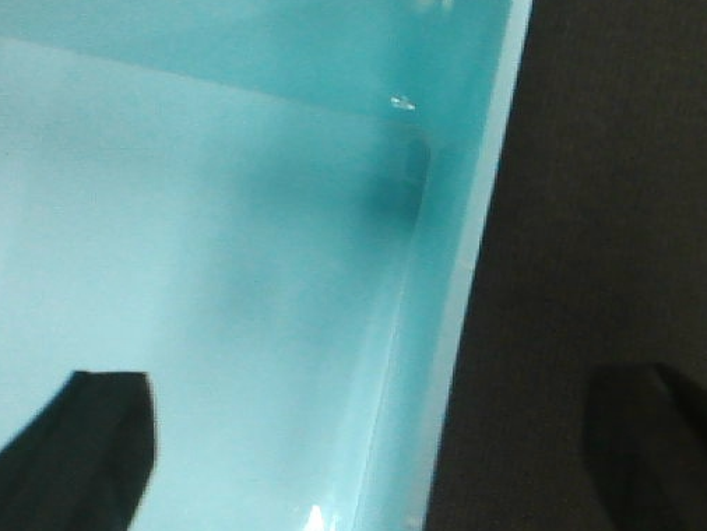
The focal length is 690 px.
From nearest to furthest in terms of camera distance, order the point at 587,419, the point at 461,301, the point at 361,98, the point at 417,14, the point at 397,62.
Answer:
the point at 587,419 → the point at 461,301 → the point at 417,14 → the point at 397,62 → the point at 361,98

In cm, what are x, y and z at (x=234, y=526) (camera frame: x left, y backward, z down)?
(3.8, -22.8, 8.4)

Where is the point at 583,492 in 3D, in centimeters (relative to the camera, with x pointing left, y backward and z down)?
(-7.0, -21.5, 6.9)

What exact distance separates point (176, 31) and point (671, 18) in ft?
0.541

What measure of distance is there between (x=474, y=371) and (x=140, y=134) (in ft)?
0.460

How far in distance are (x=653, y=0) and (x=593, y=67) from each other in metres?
0.032

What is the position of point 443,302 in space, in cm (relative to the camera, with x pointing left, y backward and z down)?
(-1.9, -14.7, 0.8)

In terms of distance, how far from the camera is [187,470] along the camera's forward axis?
0.756 feet

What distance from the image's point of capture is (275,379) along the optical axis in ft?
0.757

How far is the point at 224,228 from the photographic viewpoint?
23.7 centimetres

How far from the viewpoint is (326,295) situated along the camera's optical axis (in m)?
0.232

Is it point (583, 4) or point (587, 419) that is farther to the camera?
point (583, 4)

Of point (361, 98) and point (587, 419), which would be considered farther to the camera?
point (361, 98)

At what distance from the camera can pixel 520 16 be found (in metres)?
0.146

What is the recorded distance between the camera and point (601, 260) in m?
0.222

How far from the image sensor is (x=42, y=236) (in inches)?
9.45

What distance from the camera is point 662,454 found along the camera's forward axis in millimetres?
88

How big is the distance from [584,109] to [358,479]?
0.143 meters

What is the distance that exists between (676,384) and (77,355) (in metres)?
0.195

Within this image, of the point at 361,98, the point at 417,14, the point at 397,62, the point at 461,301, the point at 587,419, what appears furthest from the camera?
the point at 361,98

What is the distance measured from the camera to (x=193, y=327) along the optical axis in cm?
23.4

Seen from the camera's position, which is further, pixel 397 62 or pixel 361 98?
pixel 361 98

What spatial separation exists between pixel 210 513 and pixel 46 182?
0.126 meters
